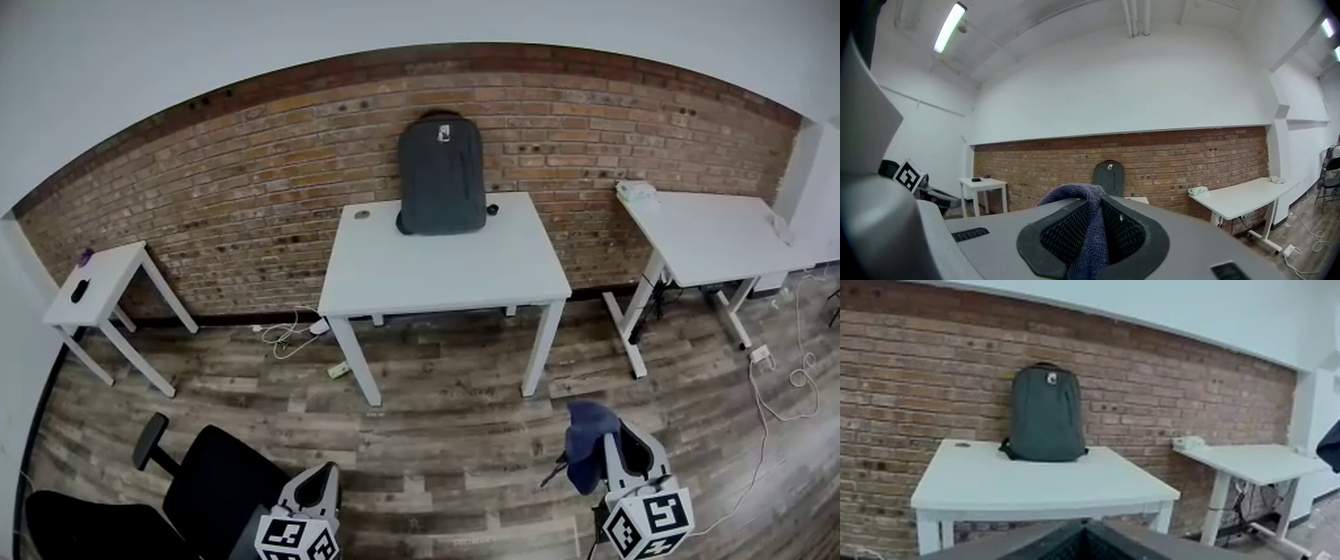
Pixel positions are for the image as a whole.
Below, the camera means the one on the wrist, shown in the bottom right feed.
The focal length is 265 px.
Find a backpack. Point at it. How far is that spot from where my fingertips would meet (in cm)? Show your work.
Where the fingertips would meet: pixel (1093, 515), depth ≈ 11.0 cm
Backpack: pixel (1046, 413), depth ≈ 101.4 cm
Ahead = object depth - fingertip depth = 101.4 - 11.0 = 90.4 cm
Right of the fingertips ≈ -11.8 cm
Down from the fingertips ≈ 2.6 cm
Total distance = √(ahead² + right² + down²) = √(90.4² + (-11.8)² + 2.6²) = 91.2 cm
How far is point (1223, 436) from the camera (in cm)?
166.9
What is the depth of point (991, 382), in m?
1.17
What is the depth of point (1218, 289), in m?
1.38
